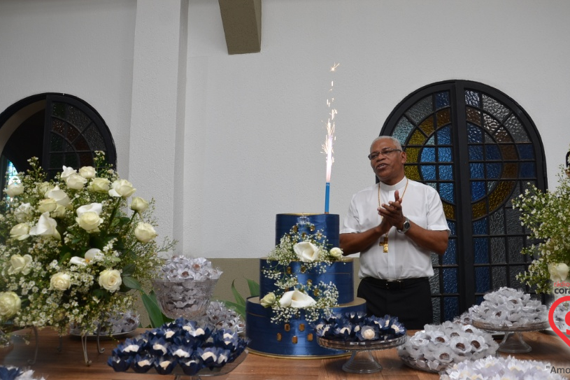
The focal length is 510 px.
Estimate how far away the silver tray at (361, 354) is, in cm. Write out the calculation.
Endpoints: (317, 342), (405, 339)
Real size ≈ 26.5 cm
Apparent size = √((405 - 317)² + (342 - 339)²) = 88 px
Depth = focal length · real size / apparent size = 510 · 26.5 / 88 = 153.6 cm
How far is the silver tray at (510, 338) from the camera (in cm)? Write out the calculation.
Endpoints: (472, 324), (549, 325)
Real size ≈ 26.5 cm
Apparent size = √((549 - 472)² + (325 - 324)²) = 77 px
Depth = focal length · real size / apparent size = 510 · 26.5 / 77 = 175.5 cm
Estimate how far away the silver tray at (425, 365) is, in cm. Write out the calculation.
Endpoints: (399, 357), (450, 365)
Real size ≈ 15.6 cm
Apparent size = √((450 - 399)² + (365 - 357)²) = 52 px
Depth = focal length · real size / apparent size = 510 · 15.6 / 52 = 153.0 cm
